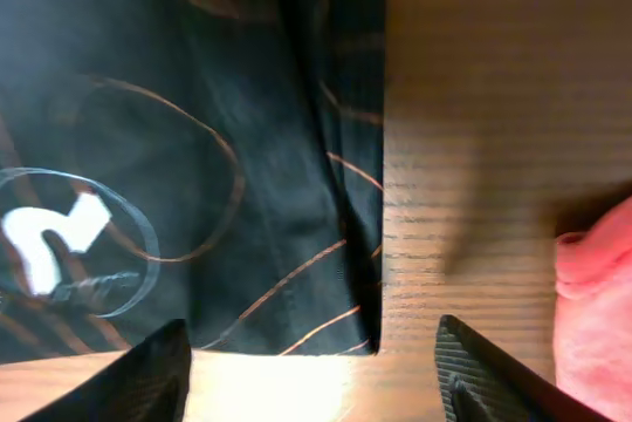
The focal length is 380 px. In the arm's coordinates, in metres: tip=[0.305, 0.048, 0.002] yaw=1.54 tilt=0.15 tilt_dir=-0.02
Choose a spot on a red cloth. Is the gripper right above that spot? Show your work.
Red cloth: at (622, 265)
Spot straight below the gripper: (309, 319)
Error right in the image ~ 0.076 m
Error up in the image ~ 0.020 m
Image right, in the arm's axes = (cos(yaw), sin(yaw)) = (cos(1.54), sin(1.54)) = (0.031, 1.000)
Image up, in the arm's axes = (-sin(yaw), cos(yaw)) = (-1.000, 0.031)
Move = error right * image right + error up * image up = 0.076 * (0.031, 1.000) + 0.020 * (-1.000, 0.031) = (-0.018, 0.077) m
Target = tip + move = (0.305, 0.048) + (-0.018, 0.077) = (0.287, 0.125) m
Distance to move = sqrt((-0.018)**2 + 0.077**2) = 0.079 m
Lined up (within 0.02 m)? 0.079 >= 0.02, so no
